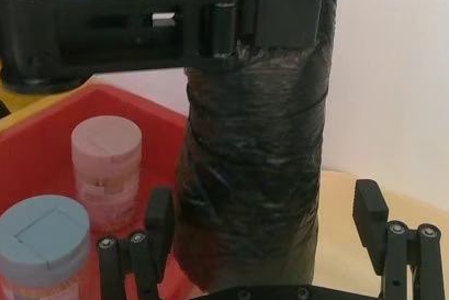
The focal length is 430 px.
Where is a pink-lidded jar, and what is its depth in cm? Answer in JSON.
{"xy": [107, 141], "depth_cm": 31.1}
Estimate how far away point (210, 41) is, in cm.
10.3
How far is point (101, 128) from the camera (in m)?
0.321
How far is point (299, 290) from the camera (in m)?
0.098
